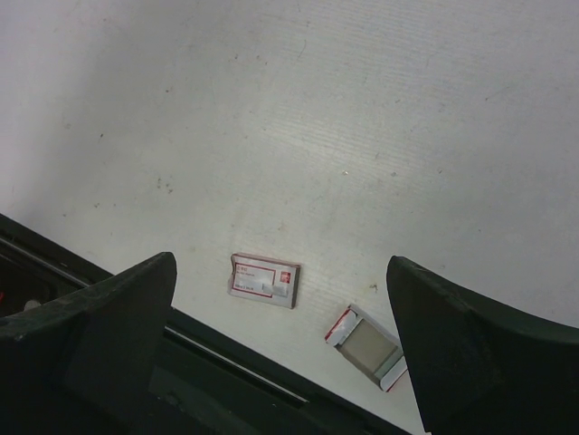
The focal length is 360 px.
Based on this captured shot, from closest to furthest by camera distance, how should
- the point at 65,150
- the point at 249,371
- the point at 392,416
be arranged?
the point at 392,416
the point at 249,371
the point at 65,150

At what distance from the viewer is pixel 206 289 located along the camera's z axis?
14.39 inches

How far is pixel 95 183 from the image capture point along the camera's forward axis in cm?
41.0

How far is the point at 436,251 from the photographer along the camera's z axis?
0.988 feet

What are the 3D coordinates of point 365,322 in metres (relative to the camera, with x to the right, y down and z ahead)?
(0.070, 0.094, 0.316)

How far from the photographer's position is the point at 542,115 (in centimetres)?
27.9

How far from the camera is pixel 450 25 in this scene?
0.299m

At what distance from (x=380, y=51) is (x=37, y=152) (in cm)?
41.6

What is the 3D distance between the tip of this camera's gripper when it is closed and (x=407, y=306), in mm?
53

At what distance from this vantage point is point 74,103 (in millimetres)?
419

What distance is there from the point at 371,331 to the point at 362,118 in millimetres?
190

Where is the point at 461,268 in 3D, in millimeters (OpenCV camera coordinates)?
(145, 44, 295)

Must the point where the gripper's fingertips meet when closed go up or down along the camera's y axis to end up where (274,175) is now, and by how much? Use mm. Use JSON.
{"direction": "up", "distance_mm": 58}

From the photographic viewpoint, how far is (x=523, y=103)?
0.283 meters

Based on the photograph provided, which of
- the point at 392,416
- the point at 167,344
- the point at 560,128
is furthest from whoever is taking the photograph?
the point at 167,344

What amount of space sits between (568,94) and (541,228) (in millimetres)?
106

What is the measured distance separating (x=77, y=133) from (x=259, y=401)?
0.363 meters

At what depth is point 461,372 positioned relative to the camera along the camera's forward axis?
0.087 metres

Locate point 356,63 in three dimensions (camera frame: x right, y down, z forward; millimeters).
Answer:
(63, -138, 322)

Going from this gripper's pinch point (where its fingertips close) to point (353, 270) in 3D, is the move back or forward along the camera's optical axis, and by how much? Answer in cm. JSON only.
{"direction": "forward", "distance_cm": 17.2}

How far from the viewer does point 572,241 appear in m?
0.273

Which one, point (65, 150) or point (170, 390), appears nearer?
point (170, 390)

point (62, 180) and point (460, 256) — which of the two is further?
point (62, 180)

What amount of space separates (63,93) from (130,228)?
0.622ft

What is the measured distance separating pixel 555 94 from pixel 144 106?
0.386 metres

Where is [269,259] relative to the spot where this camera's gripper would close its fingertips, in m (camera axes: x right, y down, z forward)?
(-0.015, 0.023, 0.193)

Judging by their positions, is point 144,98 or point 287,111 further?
point 144,98
